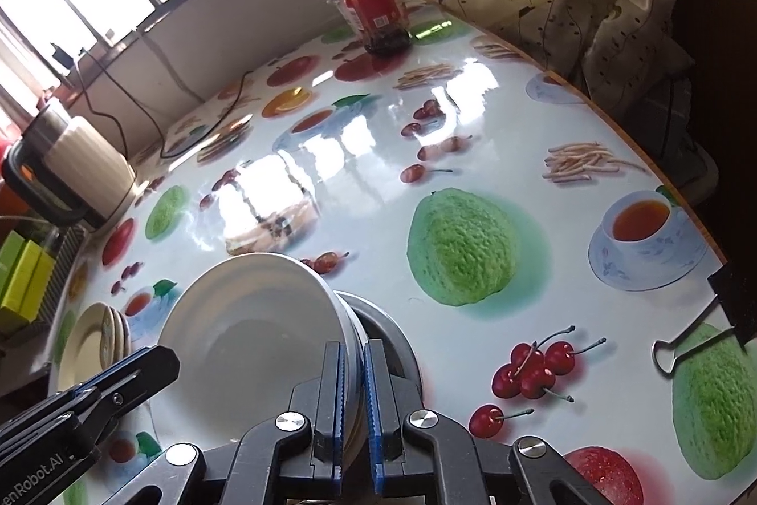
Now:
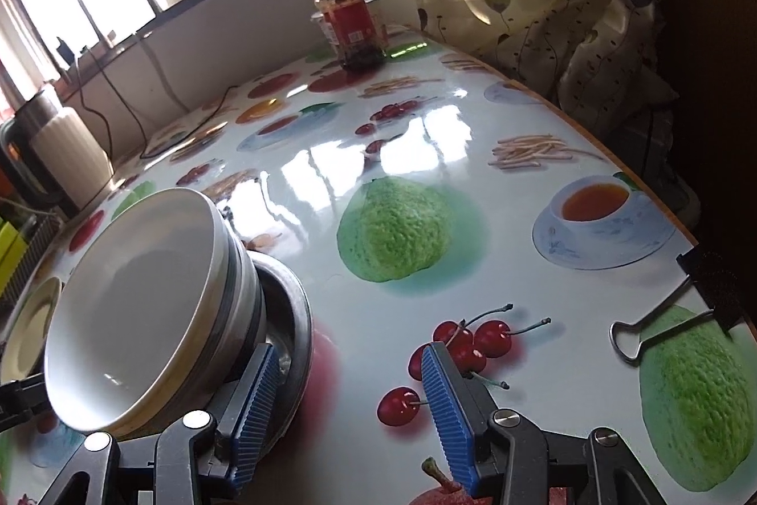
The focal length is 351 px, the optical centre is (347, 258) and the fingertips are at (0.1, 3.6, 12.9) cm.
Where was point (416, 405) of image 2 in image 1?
[501, 420]
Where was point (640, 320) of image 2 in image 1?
[676, 338]
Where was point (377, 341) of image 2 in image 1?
[462, 364]
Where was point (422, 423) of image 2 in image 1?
[506, 434]
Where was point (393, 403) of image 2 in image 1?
[481, 418]
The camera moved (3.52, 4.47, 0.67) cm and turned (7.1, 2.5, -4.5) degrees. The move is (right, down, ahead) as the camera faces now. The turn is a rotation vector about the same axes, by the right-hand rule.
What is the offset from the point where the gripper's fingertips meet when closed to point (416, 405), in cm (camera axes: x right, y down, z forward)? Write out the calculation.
Same point in image 1: (501, 420)
Lens distortion: too large to triangulate
Depth by eye ~ 13.9 cm
Right of the camera ~ 3.0 cm
Down from the camera ~ 6.3 cm
From the fingertips = (right, down, depth) - fingertips = (3.0, 6.3, 13.9) - (0.1, 3.6, 12.9) = (2.9, 2.7, 1.0) cm
Would closing now pinch that exact spot? no
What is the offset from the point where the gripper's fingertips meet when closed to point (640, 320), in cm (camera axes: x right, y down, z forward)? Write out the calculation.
Same point in image 1: (676, 338)
Lens distortion: too large to triangulate
Depth by eye ~ 11.9 cm
Right of the camera ~ 13.7 cm
Down from the camera ~ 2.9 cm
From the fingertips = (right, down, depth) - fingertips = (13.7, 2.9, 11.9) - (0.1, 3.6, 12.9) = (13.6, -0.7, -1.0) cm
Would closing now pinch that exact spot? no
